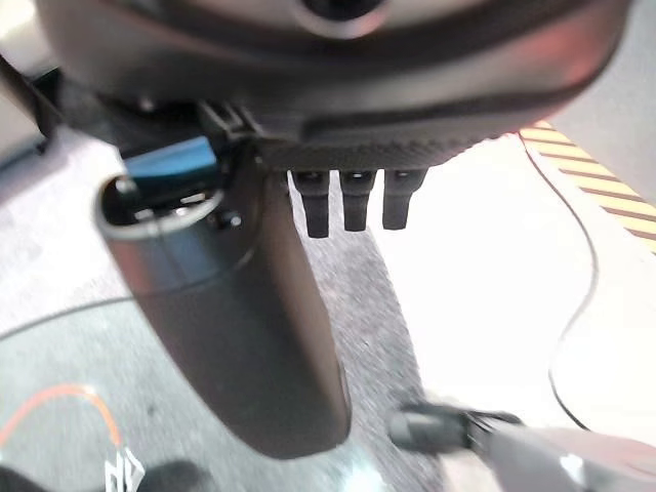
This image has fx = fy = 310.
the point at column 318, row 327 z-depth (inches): 3.5
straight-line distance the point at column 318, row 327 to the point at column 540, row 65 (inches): 2.9
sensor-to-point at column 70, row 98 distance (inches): 2.1
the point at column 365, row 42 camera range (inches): 1.7
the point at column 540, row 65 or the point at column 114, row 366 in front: point at column 540, row 65
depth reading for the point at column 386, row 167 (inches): 2.9
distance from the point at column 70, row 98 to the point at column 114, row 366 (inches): 25.9
